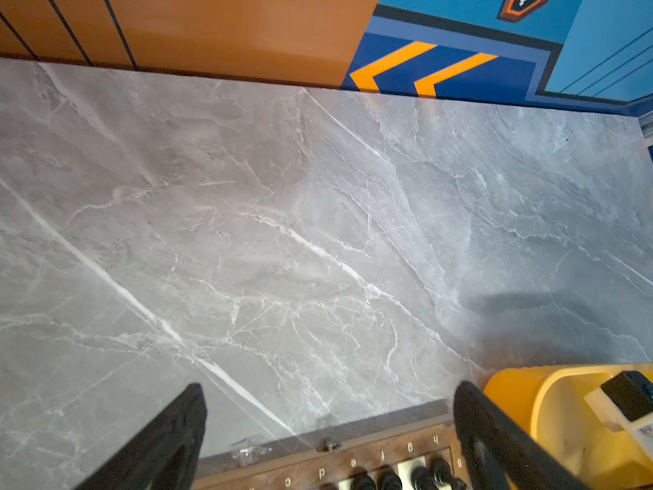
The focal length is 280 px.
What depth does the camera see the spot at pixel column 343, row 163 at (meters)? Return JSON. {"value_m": 0.28}
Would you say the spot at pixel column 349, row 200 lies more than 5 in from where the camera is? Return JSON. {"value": true}
